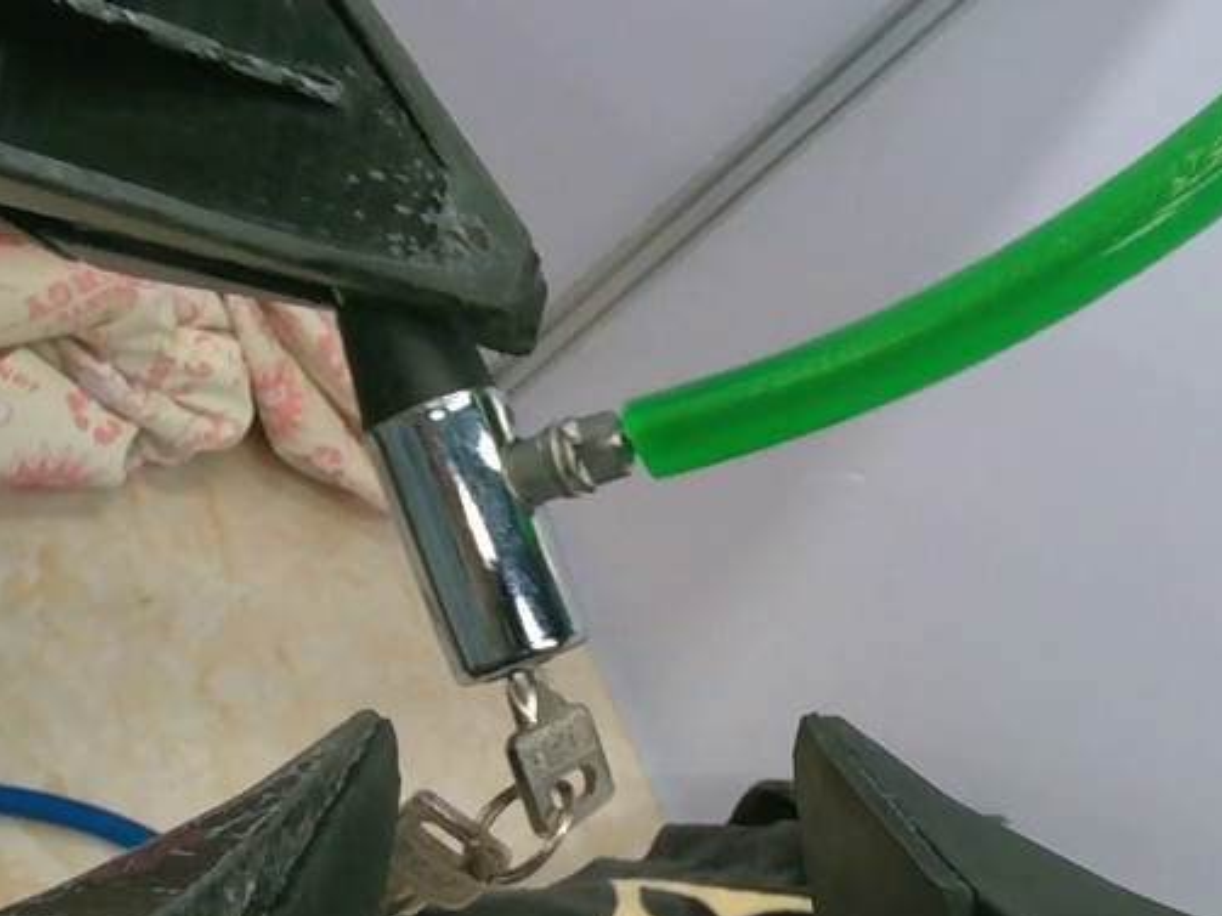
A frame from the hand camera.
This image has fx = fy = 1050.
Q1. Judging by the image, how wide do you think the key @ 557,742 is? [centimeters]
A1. 1.3 centimeters.

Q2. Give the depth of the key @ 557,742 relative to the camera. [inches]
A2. 5.7 inches.

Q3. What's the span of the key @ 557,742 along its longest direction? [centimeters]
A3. 2.2 centimeters.

